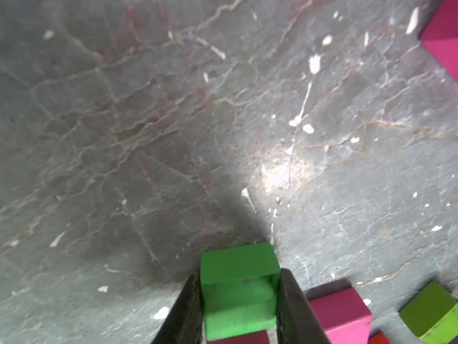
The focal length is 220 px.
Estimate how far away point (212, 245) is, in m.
0.09
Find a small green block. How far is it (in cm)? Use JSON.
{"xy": [237, 294], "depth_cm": 8.1}
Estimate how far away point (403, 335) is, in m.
0.15
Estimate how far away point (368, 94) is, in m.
0.08
